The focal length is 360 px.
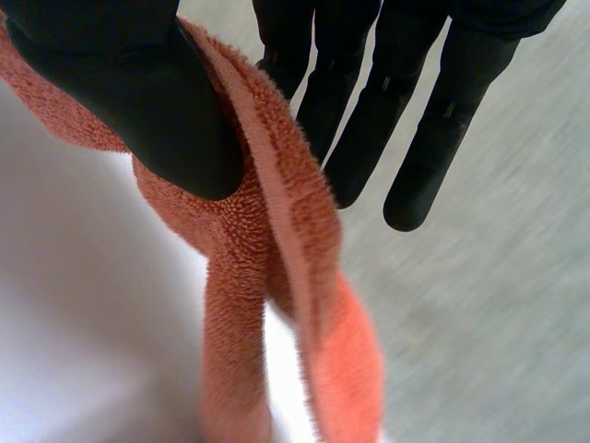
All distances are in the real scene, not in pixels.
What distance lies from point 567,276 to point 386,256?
0.215 meters

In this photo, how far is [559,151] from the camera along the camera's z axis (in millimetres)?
442

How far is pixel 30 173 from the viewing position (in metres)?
0.381

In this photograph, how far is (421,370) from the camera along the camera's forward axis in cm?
49.1

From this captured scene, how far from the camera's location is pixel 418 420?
49.0 cm

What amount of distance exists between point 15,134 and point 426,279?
53.7 centimetres

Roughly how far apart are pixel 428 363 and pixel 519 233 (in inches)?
8.18

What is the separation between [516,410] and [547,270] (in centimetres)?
18.1

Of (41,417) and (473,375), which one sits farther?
(473,375)

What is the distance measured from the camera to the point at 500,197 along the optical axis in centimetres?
46.2

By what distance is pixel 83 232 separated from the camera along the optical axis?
370 millimetres

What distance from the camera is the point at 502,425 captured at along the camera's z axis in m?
0.459

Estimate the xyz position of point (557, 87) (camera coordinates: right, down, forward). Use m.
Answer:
(0.328, -0.162, 0.444)

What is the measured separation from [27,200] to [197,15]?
44.7cm

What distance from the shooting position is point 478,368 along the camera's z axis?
469 mm

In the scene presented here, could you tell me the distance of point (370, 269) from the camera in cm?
51.9

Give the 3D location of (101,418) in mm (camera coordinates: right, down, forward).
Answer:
(-129, 136, 244)

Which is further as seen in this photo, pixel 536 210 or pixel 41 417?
pixel 536 210

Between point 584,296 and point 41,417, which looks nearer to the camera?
point 41,417

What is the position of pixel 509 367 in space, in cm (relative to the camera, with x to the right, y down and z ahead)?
(27.6, 19.0, 45.7)

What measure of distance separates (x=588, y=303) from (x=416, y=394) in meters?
0.239
